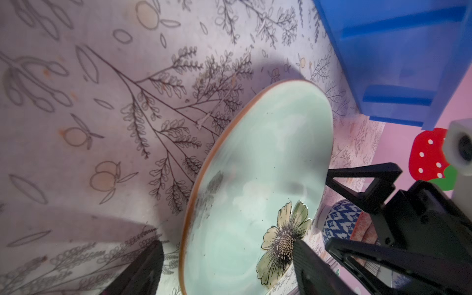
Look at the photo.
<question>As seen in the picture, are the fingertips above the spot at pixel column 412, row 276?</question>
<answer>Yes.</answer>
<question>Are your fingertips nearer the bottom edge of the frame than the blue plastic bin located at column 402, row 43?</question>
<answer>Yes.</answer>
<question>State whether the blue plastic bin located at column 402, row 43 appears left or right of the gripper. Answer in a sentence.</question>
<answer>To center on the blue plastic bin located at column 402, row 43, the arm must translate right.</answer>
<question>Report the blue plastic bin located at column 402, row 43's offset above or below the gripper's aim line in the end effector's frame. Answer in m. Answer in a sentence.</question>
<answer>The gripper's vertical error to the blue plastic bin located at column 402, row 43, expressed in its own frame, is 0.104 m up.</answer>
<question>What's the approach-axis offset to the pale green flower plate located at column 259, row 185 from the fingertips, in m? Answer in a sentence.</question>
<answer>The forward distance from the fingertips along the gripper's pointing direction to the pale green flower plate located at column 259, row 185 is 0.054 m.</answer>
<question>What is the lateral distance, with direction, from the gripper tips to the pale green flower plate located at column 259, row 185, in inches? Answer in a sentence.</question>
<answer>The side offset from the fingertips to the pale green flower plate located at column 259, row 185 works out to 1.1 in right.</answer>
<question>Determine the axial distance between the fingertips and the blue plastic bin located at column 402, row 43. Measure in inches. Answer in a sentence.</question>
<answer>Along where the gripper points, the separation between its tips and the blue plastic bin located at column 402, row 43 is 4.1 in.</answer>
